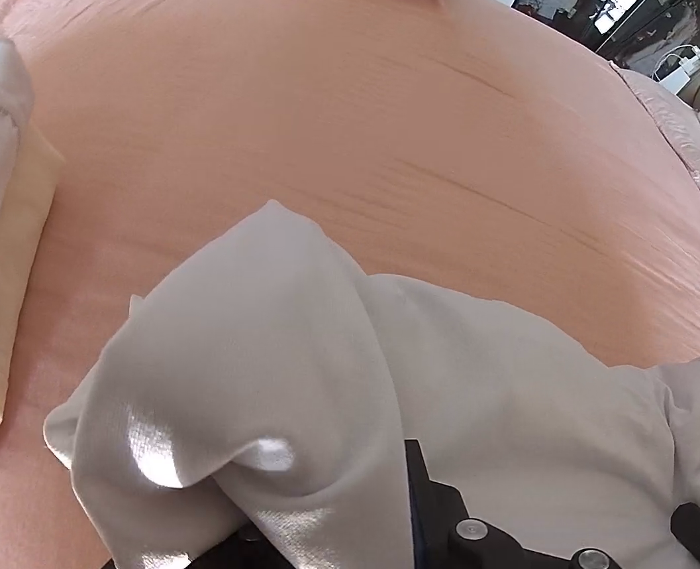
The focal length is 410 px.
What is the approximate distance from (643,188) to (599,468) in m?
0.441

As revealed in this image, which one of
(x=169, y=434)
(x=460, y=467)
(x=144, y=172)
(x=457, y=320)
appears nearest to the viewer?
(x=169, y=434)

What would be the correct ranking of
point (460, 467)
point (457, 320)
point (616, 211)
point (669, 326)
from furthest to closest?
point (616, 211) → point (669, 326) → point (457, 320) → point (460, 467)

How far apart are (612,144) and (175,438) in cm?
63.7

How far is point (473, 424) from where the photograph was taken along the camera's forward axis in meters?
0.152

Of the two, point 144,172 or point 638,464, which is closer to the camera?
point 638,464

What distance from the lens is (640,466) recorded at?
0.169 m

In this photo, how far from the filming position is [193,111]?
0.924 ft

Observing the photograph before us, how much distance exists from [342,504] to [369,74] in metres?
0.400

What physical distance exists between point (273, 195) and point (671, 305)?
1.204ft

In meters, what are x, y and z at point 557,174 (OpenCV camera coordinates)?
(0.204, -0.116, 0.366)

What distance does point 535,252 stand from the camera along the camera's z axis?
283 mm

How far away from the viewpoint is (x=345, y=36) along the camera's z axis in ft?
1.411

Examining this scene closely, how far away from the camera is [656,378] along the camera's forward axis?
21.6 centimetres

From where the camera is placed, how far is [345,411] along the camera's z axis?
76mm

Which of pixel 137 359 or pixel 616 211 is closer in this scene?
pixel 137 359

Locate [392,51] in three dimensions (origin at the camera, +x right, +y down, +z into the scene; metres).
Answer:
(0.047, -0.278, 0.432)

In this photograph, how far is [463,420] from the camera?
0.152 m

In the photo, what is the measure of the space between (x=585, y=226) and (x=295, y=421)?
349mm

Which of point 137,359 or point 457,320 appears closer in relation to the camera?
point 137,359

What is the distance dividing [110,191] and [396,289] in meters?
0.183

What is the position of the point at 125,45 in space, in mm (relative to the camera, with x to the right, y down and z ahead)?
(-231, -260, 333)

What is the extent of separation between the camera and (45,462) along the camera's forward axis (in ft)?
0.428
